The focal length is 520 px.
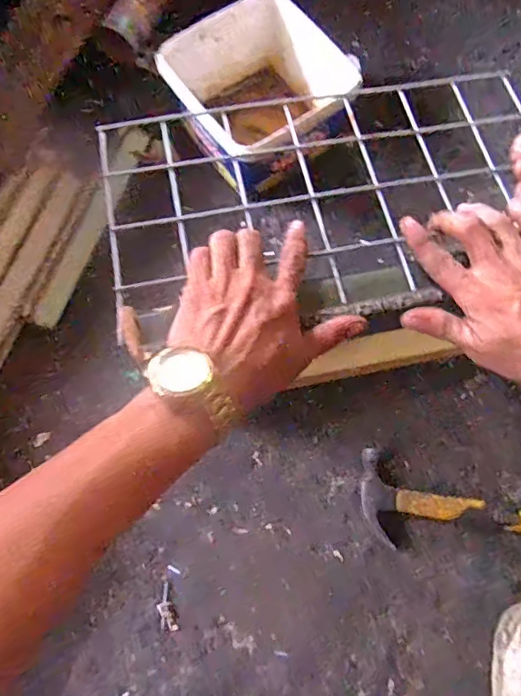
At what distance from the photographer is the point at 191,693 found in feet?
1.769

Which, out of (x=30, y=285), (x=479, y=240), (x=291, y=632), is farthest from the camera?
(x=30, y=285)

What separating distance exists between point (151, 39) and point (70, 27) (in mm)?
106

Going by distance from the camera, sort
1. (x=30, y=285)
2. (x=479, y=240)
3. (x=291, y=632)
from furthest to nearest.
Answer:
(x=30, y=285)
(x=291, y=632)
(x=479, y=240)

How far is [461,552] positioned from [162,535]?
0.325 metres

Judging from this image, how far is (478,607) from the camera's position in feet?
1.816

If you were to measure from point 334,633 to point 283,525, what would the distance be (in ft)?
0.393

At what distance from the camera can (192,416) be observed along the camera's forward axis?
0.330m

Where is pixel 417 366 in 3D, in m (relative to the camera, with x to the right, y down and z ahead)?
(0.192, 0.022, 0.629)

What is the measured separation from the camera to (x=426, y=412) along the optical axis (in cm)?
61.9

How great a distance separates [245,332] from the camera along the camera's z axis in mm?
363

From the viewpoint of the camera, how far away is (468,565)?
56.5 centimetres

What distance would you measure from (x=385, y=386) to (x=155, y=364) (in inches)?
14.35

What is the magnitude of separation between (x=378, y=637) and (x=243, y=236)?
1.465 ft

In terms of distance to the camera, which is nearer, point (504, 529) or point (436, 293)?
point (436, 293)

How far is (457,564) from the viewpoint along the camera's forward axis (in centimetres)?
56.5

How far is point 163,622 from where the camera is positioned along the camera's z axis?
559 millimetres

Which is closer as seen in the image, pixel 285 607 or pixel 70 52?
pixel 285 607

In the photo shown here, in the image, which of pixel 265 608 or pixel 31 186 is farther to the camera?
pixel 31 186

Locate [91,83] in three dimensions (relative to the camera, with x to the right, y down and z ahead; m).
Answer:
(-0.226, -0.354, 0.689)

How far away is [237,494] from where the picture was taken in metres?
0.590

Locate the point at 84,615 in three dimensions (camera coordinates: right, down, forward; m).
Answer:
(-0.180, 0.274, 0.555)

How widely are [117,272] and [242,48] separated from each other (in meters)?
0.421
